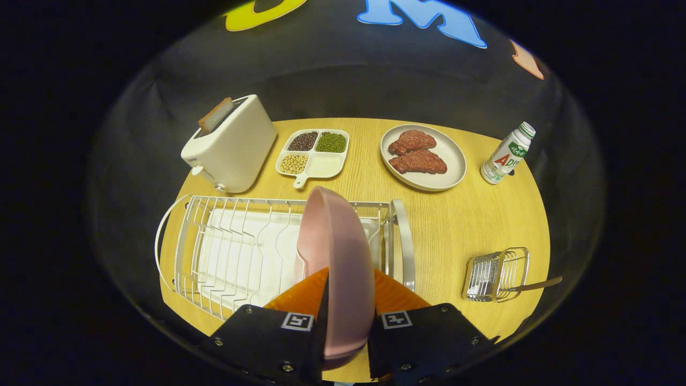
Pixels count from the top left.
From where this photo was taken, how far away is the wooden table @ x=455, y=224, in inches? 10.9 in
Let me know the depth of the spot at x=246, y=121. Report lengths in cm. 30.1 cm
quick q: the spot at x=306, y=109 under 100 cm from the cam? yes
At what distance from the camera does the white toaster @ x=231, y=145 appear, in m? 0.270 m
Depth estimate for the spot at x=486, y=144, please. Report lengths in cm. 37.9 cm
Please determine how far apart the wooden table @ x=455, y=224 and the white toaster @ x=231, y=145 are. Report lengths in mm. 458 mm
